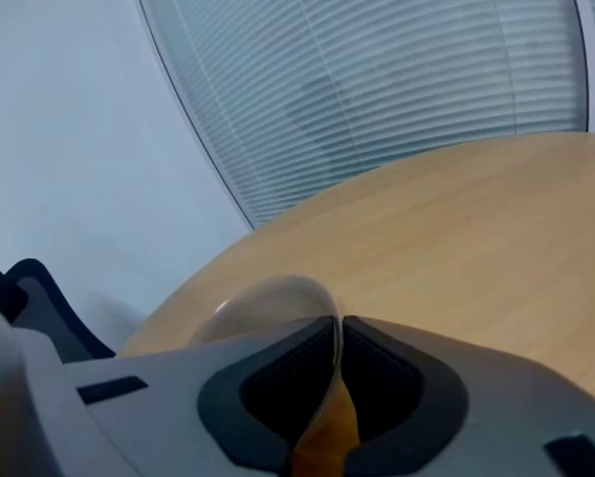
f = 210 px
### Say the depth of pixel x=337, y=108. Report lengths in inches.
16 in

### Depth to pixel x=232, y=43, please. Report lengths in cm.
42 cm

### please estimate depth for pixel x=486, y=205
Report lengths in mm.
162 mm

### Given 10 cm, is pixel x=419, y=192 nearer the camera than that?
no

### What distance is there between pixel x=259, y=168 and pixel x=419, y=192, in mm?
514 mm

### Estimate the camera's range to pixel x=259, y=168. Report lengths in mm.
642 mm

